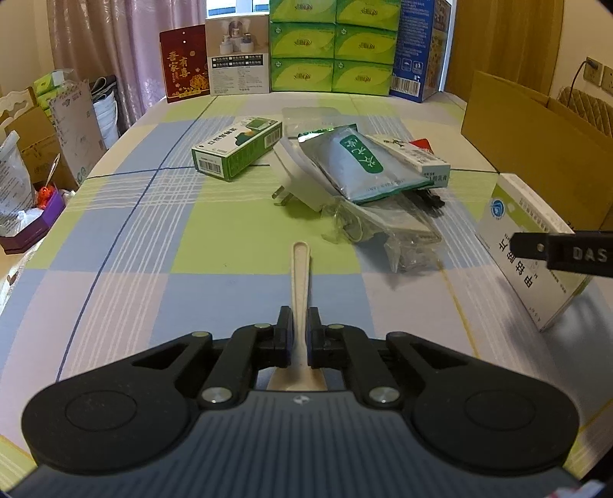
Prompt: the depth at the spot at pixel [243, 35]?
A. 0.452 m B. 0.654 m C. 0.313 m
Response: A. 0.452 m

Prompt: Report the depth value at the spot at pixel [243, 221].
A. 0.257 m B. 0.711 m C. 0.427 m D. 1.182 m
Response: A. 0.257 m

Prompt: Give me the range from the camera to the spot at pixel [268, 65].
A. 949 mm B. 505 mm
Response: B. 505 mm

